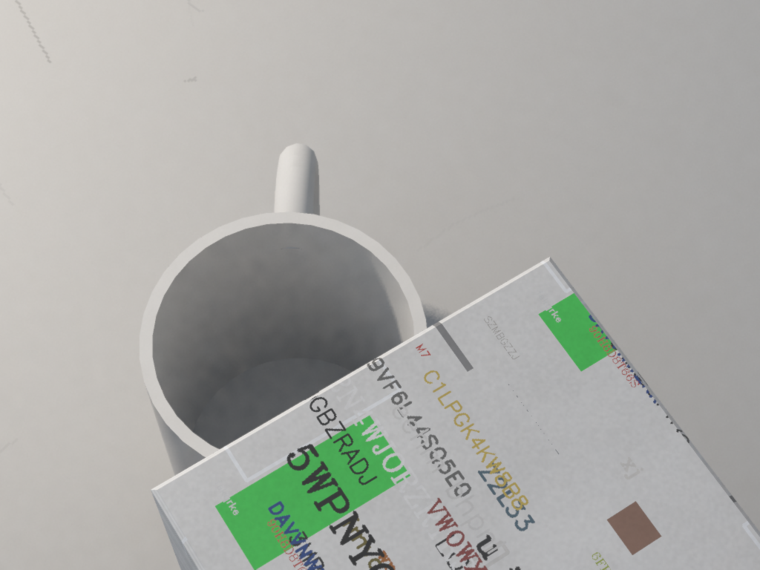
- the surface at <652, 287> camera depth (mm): 468
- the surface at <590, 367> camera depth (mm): 241
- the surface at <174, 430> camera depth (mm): 355
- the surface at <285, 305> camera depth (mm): 420
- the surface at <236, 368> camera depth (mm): 446
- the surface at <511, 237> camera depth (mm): 475
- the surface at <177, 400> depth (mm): 411
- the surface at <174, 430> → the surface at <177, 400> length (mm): 56
